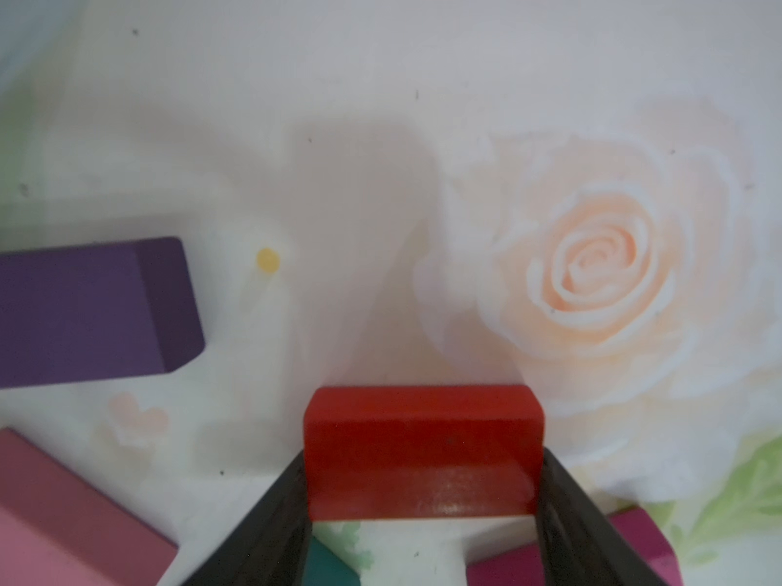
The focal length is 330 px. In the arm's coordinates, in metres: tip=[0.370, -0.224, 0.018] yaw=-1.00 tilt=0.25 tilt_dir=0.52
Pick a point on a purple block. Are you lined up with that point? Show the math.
Purple block: pixel (75, 309)
Going straight down, the gripper lands at: (427, 469)
Offset right in the image ≈ -0.079 m
Offset up in the image ≈ 0.049 m
Image right, in the arm's axes = (cos(yaw), sin(yaw)) = (cos(-1.00), sin(-1.00)) = (0.540, -0.841)
Image up, in the arm's axes = (-sin(yaw), cos(yaw)) = (0.841, 0.540)
Move = offset right × image right + offset up × image up = -0.079 × (0.540, -0.841) + 0.049 × (0.841, 0.540) = (-0.001, 0.093) m
Goal = tip + move = (0.370, -0.224) + (-0.001, 0.093) = (0.369, -0.131) m
Distance to move = √((-0.001)² + 0.093²) = 0.093 m
Lined up (within 0.02 m)? 0.093 ≥ 0.02, so no
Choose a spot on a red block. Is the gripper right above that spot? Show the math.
Red block: pixel (423, 421)
Going straight down, the gripper lands at: (427, 469)
Offset right in the image ≈ -0.001 m
Offset up in the image ≈ 0.021 m
Image right, in the arm's axes = (cos(yaw), sin(yaw)) = (cos(-1.00), sin(-1.00)) = (0.540, -0.841)
Image up, in the arm's axes = (-sin(yaw), cos(yaw)) = (0.841, 0.540)
Move = offset right × image right + offset up × image up = -0.001 × (0.540, -0.841) + 0.021 × (0.841, 0.540) = (0.017, 0.012) m
Goal = tip + move = (0.370, -0.224) + (0.017, 0.012) = (0.387, -0.212) m
Distance to move = √(0.017² + 0.012²) = 0.021 m
Lined up (within 0.02 m)? 0.021 ≥ 0.02, so no
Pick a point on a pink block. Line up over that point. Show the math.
Pink block: pixel (43, 512)
Going straight down, the gripper lands at: (427, 469)
Offset right in the image ≈ -0.102 m
Offset up in the image ≈ -0.005 m
Image right, in the arm's axes = (cos(yaw), sin(yaw)) = (cos(-1.00), sin(-1.00)) = (0.540, -0.841)
Image up, in the arm's axes = (-sin(yaw), cos(yaw)) = (0.841, 0.540)
Move = offset right × image right + offset up × image up = -0.102 × (0.540, -0.841) + (-0.005) × (0.841, 0.540) = (-0.059, 0.083) m
Goal = tip + move = (0.370, -0.224) + (-0.059, 0.083) = (0.311, -0.141) m
Distance to move = √((-0.059)² + 0.083²) = 0.102 m
Lined up before the move (within 0.02 m)? 0.102 ≥ 0.02, so no
